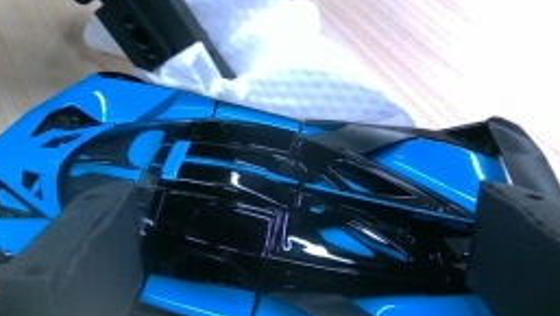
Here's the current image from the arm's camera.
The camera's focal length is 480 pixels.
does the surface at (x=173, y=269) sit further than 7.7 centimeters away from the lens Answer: yes
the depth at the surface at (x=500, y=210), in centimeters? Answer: The distance between the lens and the surface at (x=500, y=210) is 8.0 centimeters.
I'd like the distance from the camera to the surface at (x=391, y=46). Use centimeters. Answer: In this image, the depth of the surface at (x=391, y=46) is roughly 19.6 centimeters.
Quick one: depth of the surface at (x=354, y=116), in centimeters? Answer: The surface at (x=354, y=116) lies at roughly 13.9 centimeters from the camera.
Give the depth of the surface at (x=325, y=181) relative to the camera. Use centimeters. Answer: From where the picture was taken, the surface at (x=325, y=181) is about 10.8 centimeters away.
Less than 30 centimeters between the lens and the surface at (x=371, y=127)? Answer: yes
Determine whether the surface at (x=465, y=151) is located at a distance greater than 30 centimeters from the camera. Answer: no
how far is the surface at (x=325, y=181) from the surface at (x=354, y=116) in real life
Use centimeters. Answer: A string stretched from the surface at (x=354, y=116) to the surface at (x=325, y=181) would measure 3.7 centimeters.
